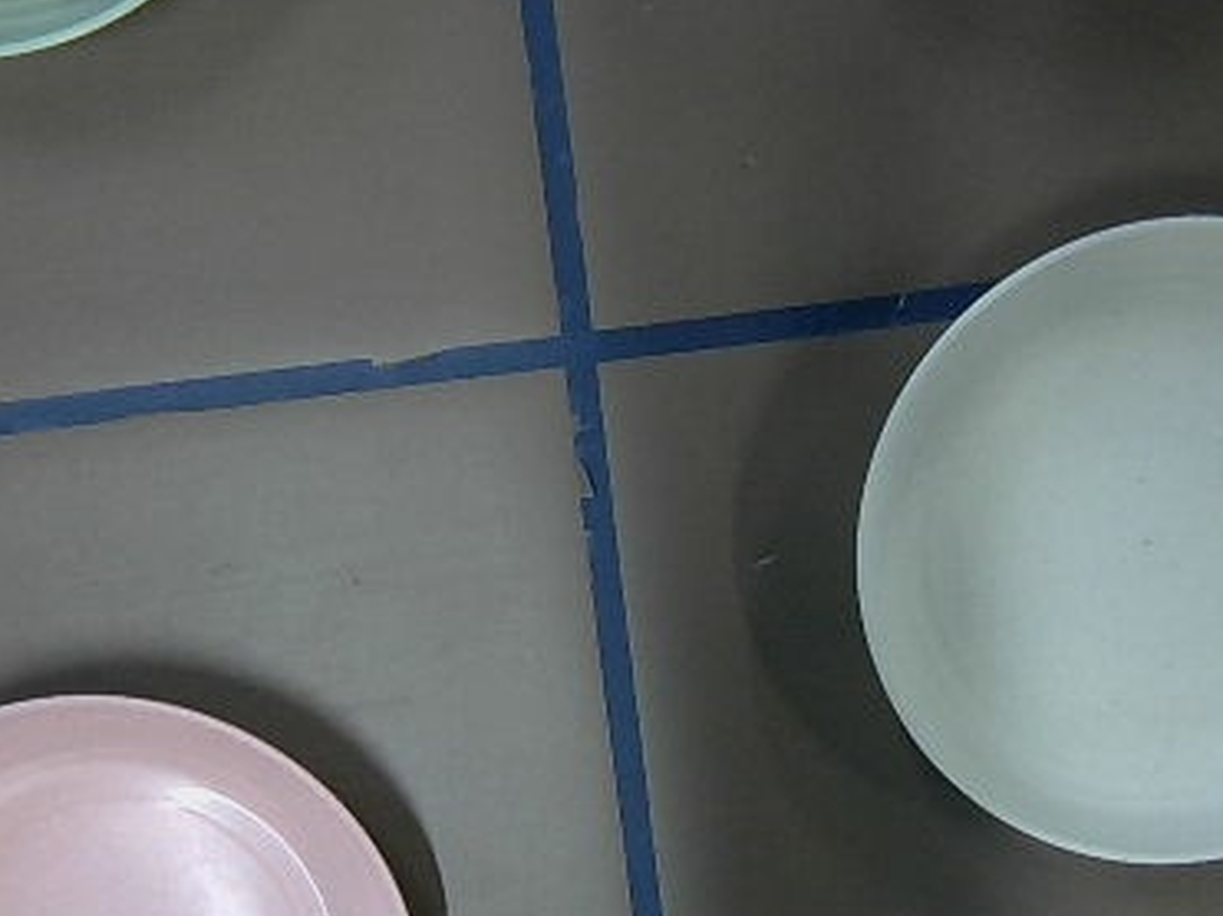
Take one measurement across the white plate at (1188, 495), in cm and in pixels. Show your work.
Actual size ~ 20.3 cm
Opposite edges: (1181, 219), (1181, 858)
Size in the image = 858 - 219 = 639 px
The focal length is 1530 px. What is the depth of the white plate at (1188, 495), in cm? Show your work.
Distance = focal length * actual size / size in the image = 1530 * 20.3 / 639 = 48.6 cm
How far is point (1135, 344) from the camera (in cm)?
47.7
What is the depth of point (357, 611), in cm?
49.3
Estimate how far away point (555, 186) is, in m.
0.47
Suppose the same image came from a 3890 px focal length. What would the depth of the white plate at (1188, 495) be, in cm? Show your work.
Distance = focal length * actual size / size in the image = 3890 * 20.3 / 639 = 123.6 cm
